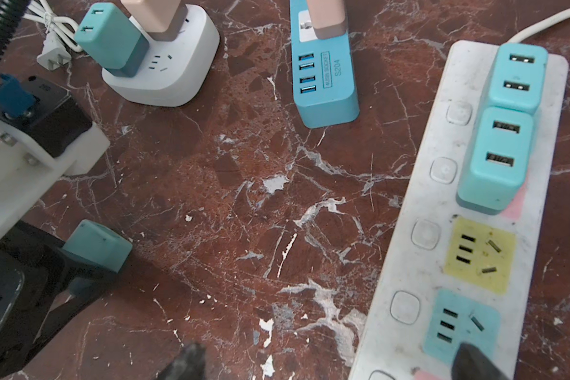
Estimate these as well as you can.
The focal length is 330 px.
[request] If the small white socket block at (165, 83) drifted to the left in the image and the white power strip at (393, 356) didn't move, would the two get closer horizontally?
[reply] no
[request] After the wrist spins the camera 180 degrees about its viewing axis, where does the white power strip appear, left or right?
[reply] left
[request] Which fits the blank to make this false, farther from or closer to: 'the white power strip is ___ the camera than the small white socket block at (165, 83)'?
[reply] farther from
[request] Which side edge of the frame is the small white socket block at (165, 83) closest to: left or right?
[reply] left
